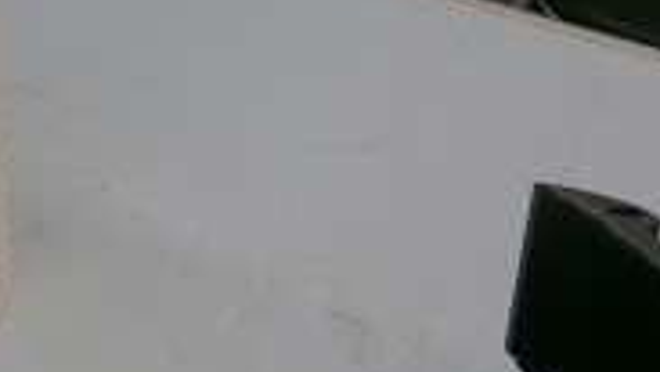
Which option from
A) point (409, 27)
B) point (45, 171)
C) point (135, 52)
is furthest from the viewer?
point (409, 27)

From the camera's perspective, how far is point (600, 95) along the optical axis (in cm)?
42.4

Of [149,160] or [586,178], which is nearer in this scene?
[149,160]

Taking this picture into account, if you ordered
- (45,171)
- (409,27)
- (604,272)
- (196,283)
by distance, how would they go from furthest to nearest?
(409,27), (45,171), (196,283), (604,272)

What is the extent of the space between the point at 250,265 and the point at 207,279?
0.018m

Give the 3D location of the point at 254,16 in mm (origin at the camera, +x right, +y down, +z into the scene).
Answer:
(-42, -90, 434)

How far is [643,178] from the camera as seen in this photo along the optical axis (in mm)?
363

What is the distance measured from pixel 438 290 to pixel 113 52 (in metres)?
0.199

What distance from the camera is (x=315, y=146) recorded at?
0.337 m

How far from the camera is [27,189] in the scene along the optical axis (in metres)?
0.275

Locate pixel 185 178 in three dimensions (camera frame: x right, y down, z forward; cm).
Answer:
(-5.6, -0.3, 30.0)

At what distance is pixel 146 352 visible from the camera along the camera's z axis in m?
0.224

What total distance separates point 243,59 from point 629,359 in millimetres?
319

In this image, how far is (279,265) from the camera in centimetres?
27.0

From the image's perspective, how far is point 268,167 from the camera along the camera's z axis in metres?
0.317

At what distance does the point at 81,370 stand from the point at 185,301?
43mm

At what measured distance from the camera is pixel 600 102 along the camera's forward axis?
0.416 meters

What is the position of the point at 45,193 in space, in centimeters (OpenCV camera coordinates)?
(-10.4, 0.2, 27.6)

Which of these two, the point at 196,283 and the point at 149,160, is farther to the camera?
the point at 149,160

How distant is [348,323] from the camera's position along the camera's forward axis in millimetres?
253

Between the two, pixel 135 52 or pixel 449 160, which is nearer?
pixel 449 160

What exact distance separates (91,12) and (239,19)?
3.08 inches

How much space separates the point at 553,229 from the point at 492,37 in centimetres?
36.6
